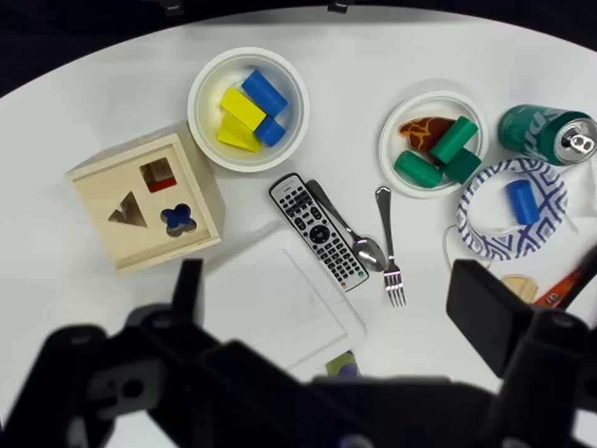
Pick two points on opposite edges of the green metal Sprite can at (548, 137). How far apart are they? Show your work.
True size ≈ 6.5 cm
Edge pixels: (545, 161), (553, 108)
Apparent size = √((553 − 545)² + (161 − 108)²) = 54 px
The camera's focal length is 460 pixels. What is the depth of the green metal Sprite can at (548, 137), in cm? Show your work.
Depth = focal length × true size ÷ apparent size = 460 × 6.5 ÷ 54 = 55.4 cm
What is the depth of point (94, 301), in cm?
73.2
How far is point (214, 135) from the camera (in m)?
0.62
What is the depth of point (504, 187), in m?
0.66
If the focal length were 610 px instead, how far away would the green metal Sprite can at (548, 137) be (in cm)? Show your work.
Depth = focal length × true size ÷ apparent size = 610 × 6.5 ÷ 54 = 73.4 cm
